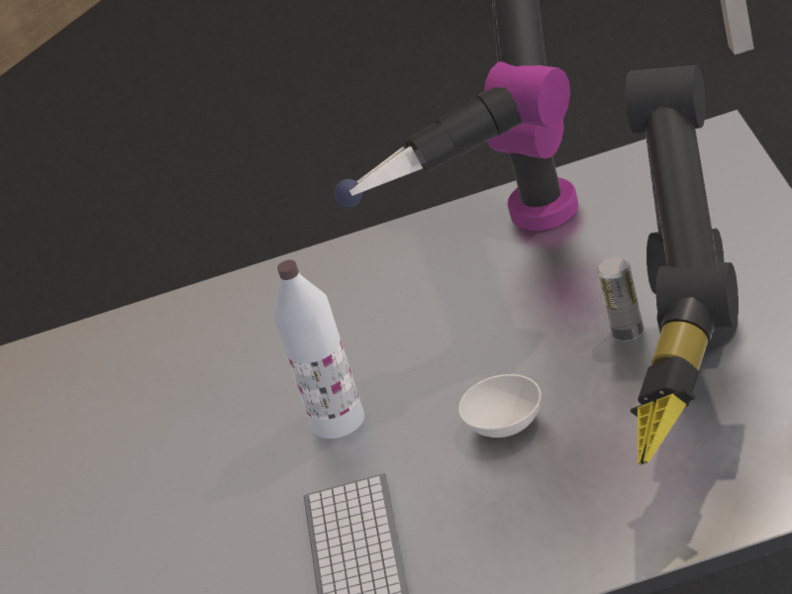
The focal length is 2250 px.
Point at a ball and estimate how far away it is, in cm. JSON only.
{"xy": [346, 193], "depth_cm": 342.5}
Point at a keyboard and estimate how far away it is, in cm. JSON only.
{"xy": [355, 539], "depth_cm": 332.5}
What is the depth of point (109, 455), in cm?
366.0
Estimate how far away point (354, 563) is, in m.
3.28
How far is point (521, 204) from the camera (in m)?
3.89
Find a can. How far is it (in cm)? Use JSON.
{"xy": [620, 299], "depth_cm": 352.1}
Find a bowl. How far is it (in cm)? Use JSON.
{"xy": [501, 405], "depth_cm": 351.1}
